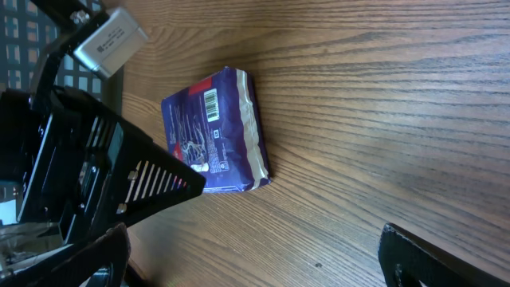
The glossy crinkled plastic packet's position minus the fingertip position, in camera axes x right, y up, z forward, units of inches: what is it?
Answer: (-1.5, 1.4, 6.9)
Taking the point where the gripper's fingers meet when closed as the origin, give the x, y, z location of the barcode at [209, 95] in inches along the camera axes, x right, y up, z forward.
Answer: (-1.7, 3.3, 6.9)
